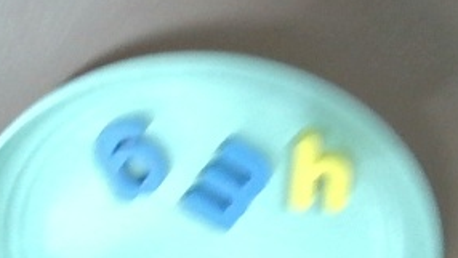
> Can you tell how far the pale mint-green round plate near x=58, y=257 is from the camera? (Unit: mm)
Depth: 276 mm.
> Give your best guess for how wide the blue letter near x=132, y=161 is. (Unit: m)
Just about 0.023 m.
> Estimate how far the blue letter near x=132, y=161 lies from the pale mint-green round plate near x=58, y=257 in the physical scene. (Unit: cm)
Looks like 6.2 cm.
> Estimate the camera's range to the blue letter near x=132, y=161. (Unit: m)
It's 0.255 m away.
